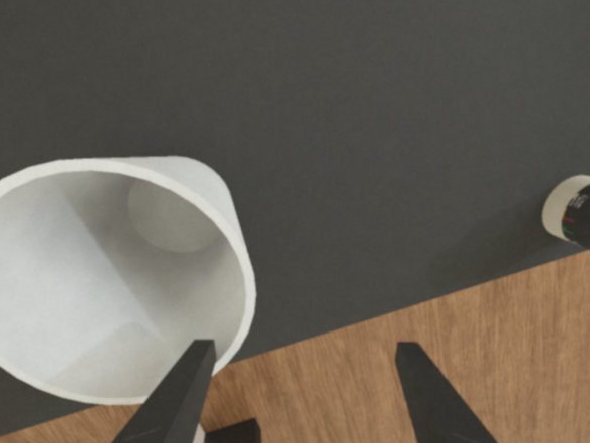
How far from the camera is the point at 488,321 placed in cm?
116.0

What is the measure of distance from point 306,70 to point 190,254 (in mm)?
126

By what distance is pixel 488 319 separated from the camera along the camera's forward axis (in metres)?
1.16

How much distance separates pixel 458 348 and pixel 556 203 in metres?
1.18

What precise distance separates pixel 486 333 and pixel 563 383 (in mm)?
537

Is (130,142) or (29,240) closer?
(29,240)

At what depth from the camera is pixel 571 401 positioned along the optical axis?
4.550 ft

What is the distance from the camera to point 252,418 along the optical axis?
1.17 meters

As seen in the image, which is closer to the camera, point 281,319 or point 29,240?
point 29,240

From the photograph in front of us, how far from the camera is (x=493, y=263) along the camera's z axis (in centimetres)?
23.1

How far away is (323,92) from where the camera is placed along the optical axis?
0.573ft

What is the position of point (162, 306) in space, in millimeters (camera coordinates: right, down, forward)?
(-64, 41, 151)

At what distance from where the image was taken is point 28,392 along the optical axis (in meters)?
0.22

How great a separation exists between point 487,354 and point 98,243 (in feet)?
4.77

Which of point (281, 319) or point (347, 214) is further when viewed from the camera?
point (281, 319)

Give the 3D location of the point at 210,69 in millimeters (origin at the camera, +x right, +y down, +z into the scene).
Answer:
(-44, -80, 164)

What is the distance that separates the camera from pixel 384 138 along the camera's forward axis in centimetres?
18.8
